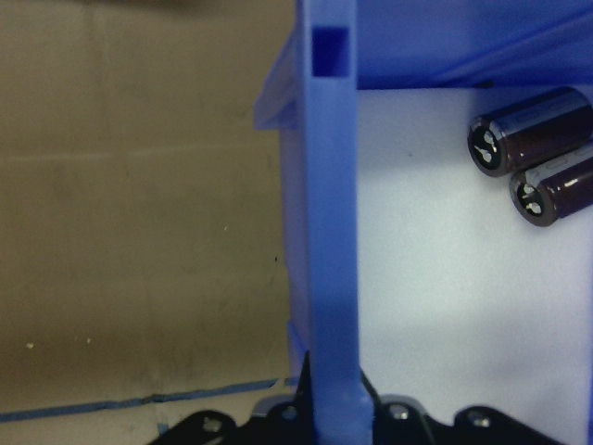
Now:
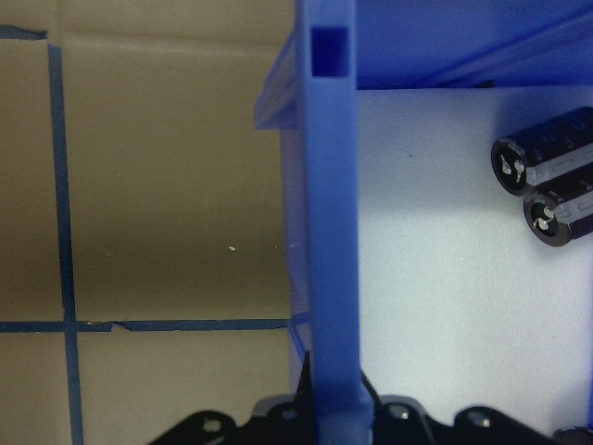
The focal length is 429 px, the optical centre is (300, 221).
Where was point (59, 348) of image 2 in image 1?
out of view
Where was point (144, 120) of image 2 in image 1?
out of view
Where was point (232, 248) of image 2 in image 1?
[27, 346]
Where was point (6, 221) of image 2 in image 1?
out of view
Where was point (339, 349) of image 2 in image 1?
moved
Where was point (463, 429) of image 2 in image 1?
on the gripper
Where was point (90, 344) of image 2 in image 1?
out of view
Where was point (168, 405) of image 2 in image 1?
out of view
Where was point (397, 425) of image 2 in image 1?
on the gripper
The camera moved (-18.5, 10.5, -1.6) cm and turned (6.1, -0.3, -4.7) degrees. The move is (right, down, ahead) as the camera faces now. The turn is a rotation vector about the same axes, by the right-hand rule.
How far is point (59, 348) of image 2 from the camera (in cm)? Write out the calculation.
Match in image 1: out of view, so can't triangulate
Estimated depth ≈ 36.9 cm
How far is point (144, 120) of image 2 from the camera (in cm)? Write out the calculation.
Match in image 1: out of view, so can't triangulate
Estimated depth ≈ 34.9 cm
